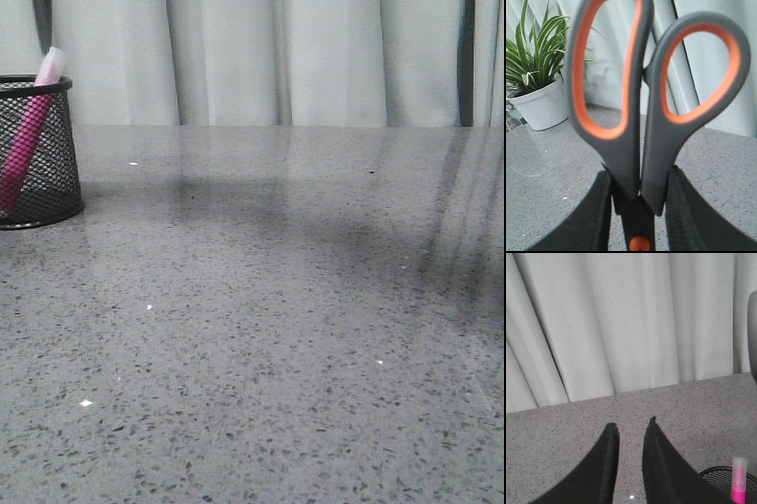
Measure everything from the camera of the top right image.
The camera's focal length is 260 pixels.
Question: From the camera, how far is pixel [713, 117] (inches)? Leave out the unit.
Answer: 4.5

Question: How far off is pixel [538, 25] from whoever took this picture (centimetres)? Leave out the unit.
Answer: 88.2

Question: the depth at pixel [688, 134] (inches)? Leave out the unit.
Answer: 4.5

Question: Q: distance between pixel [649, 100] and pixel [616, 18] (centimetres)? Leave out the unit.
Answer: 56.5

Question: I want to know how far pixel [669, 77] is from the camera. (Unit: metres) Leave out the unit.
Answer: 0.564

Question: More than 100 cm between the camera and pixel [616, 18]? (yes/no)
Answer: no

